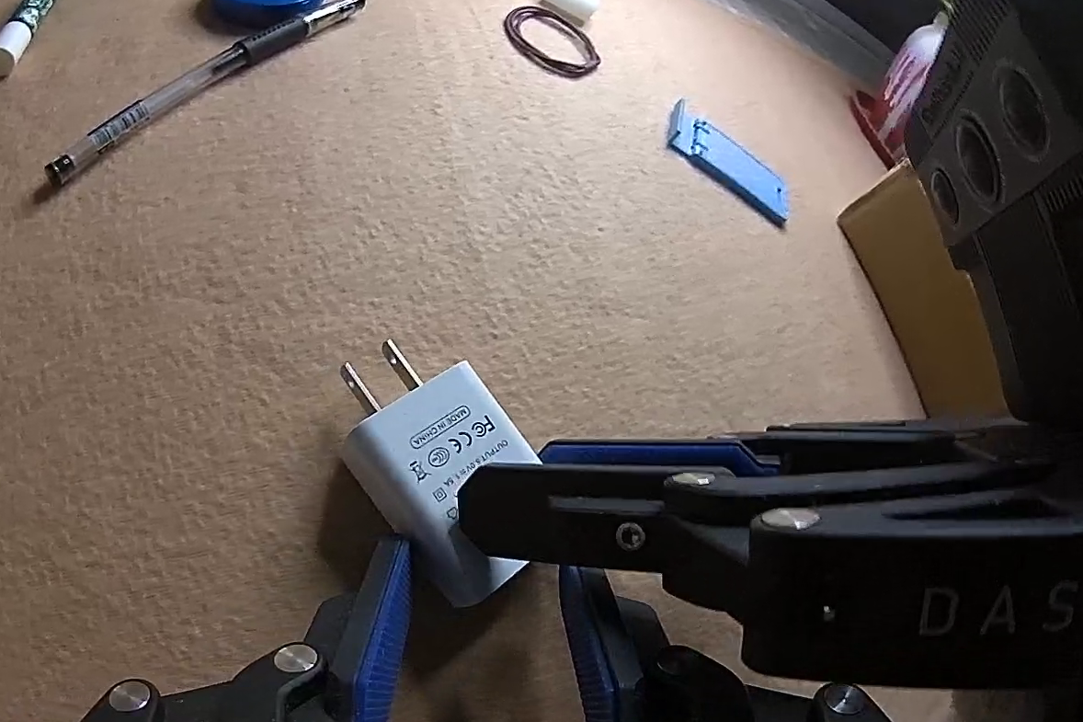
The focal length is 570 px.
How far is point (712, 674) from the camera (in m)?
0.072
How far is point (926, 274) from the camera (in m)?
0.238
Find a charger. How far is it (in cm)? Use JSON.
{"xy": [416, 449], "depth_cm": 12.1}
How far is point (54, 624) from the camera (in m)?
0.096
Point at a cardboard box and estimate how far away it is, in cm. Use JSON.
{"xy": [931, 308], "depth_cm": 23.9}
